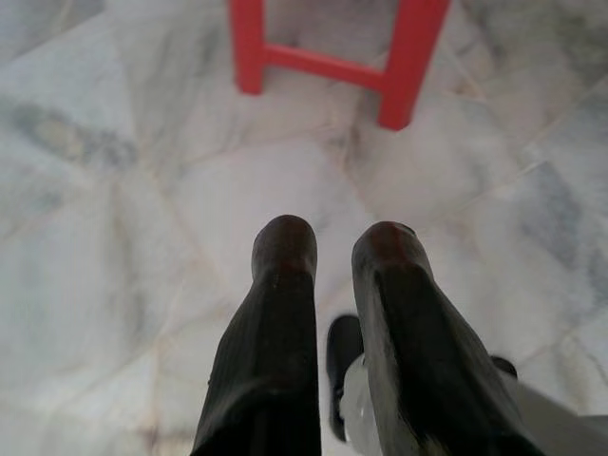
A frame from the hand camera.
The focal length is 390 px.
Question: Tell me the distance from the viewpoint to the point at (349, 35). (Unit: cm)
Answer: 76.6 cm

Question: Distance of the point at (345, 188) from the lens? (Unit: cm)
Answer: 68.7 cm

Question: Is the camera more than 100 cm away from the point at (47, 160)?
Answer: No

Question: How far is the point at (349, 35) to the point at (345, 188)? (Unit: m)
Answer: 0.325 m

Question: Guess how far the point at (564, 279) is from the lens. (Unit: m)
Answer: 0.656 m

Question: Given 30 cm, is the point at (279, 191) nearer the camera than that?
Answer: No

